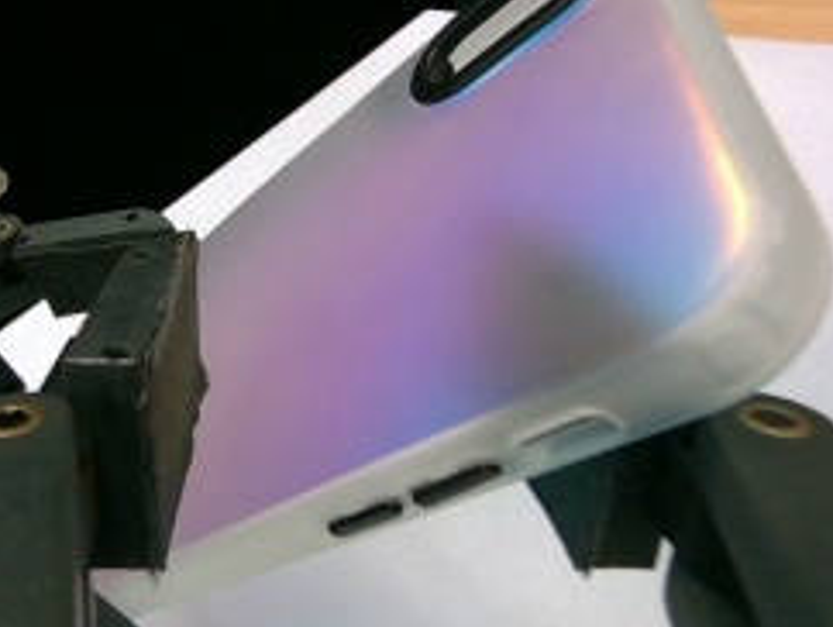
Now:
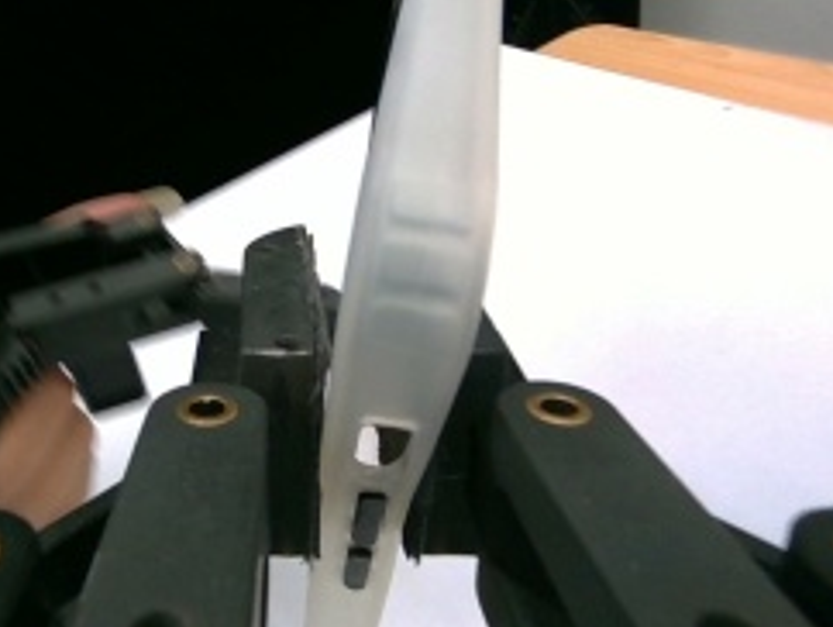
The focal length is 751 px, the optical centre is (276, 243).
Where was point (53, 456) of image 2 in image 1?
out of view
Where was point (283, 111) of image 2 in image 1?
[244, 110]
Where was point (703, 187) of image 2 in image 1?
hidden
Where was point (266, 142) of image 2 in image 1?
[232, 144]
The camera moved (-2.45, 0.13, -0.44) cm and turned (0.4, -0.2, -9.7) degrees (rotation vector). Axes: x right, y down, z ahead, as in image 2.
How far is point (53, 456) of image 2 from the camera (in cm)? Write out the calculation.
Same point in image 1: out of view, so can't triangulate
Depth by eye ≈ 18.6 cm
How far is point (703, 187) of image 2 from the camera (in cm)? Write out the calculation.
Same point in image 1: hidden, so can't triangulate
Depth by eye ≈ 37.7 cm
